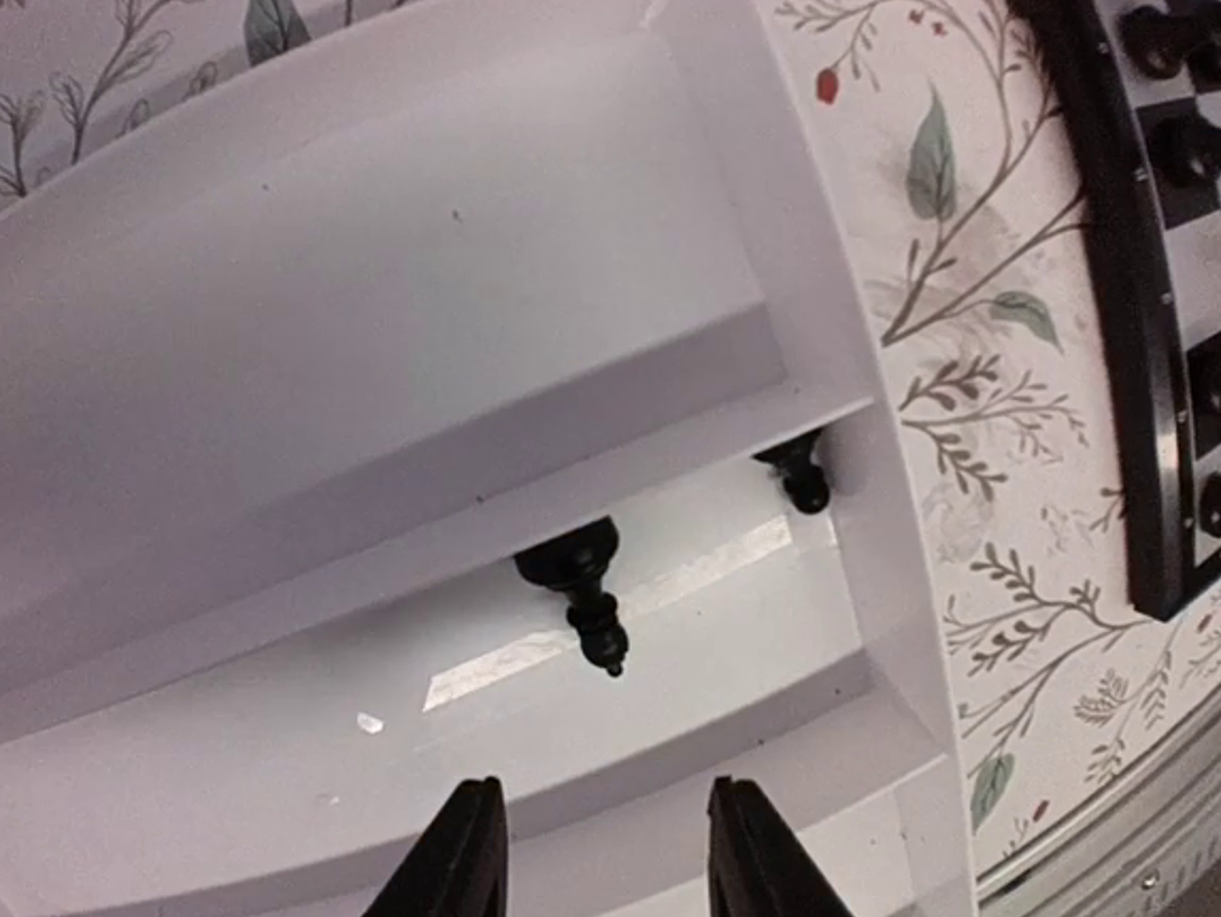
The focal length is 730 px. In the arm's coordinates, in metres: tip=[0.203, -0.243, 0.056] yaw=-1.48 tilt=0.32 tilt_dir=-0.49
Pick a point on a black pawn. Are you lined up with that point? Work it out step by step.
Black pawn: at (566, 564)
Where the gripper would land: (562, 649)
Gap right in the image: about 0.001 m
Gap up in the image: about 0.022 m
Image right, in the arm's axes = (cos(yaw), sin(yaw)) = (cos(-1.48), sin(-1.48)) = (0.091, -0.996)
Image up, in the arm's axes = (-sin(yaw), cos(yaw)) = (0.996, 0.091)
Move = gap right * image right + gap up * image up = 0.001 * (0.091, -0.996) + 0.022 * (0.996, 0.091) = (0.022, 0.001) m
New position = tip + move = (0.203, -0.243) + (0.022, 0.001) = (0.225, -0.242) m
Length of the move = sqrt(0.022^2 + 0.001^2) = 0.022 m
Lined up (within 0.02 m)? 0.022 >= 0.02, so no
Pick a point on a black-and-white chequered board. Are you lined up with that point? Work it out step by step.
Black-and-white chequered board: at (1219, 303)
Where the gripper would land: (562, 649)
Gap right in the image: about 0.176 m
Gap up in the image: about 0.078 m
Image right, in the arm's axes = (cos(yaw), sin(yaw)) = (cos(-1.48), sin(-1.48)) = (0.091, -0.996)
Image up, in the arm's axes = (-sin(yaw), cos(yaw)) = (0.996, 0.091)
Move = gap right * image right + gap up * image up = 0.176 * (0.091, -0.996) + 0.078 * (0.996, 0.091) = (0.094, -0.168) m
New position = tip + move = (0.203, -0.243) + (0.094, -0.168) = (0.297, -0.411) m
Length of the move = sqrt(0.094^2 + (-0.168)^2) = 0.193 m
Lined up (within 0.02 m)? 0.193 >= 0.02, so no
